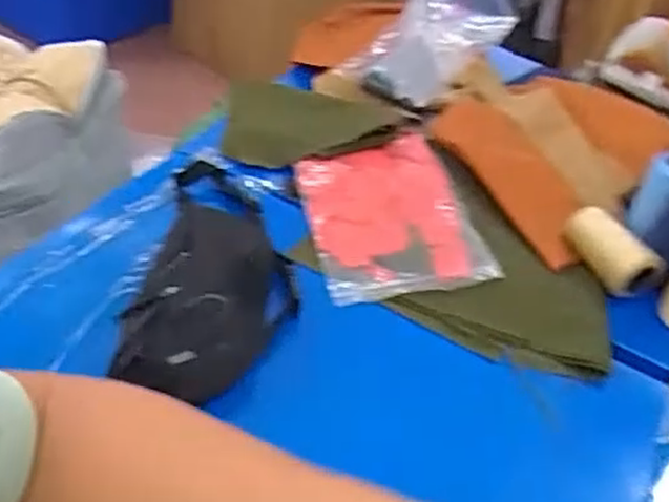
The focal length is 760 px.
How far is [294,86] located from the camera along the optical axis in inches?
45.87

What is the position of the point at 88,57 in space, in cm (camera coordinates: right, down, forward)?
(-35.4, -27.9, 107.3)

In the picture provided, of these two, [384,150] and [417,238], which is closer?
[417,238]

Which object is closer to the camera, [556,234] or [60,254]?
[60,254]

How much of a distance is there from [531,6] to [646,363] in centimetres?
180.0

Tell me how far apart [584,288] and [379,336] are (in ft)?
0.829

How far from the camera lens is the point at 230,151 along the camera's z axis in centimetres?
106.5

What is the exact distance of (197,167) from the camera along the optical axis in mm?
1006

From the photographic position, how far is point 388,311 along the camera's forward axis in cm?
85.8

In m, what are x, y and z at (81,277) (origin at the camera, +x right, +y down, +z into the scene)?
(-0.280, 0.029, 0.830)

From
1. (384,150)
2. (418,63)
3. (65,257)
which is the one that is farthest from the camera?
(418,63)

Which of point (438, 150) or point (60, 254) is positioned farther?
point (438, 150)

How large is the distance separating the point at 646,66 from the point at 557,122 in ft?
1.950

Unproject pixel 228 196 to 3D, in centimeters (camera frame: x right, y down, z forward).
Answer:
(-13.6, -7.0, 96.7)

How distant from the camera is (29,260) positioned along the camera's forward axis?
33.63 inches

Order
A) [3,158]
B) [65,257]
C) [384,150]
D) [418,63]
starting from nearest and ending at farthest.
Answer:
[65,257] < [3,158] < [384,150] < [418,63]

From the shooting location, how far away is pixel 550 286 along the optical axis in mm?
901

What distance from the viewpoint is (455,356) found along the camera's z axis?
2.746ft

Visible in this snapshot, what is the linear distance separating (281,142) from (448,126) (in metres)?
0.240

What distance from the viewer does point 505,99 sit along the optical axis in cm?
117.4

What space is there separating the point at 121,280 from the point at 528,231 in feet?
1.706

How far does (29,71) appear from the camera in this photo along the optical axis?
3.463 ft

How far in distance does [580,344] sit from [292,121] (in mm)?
526
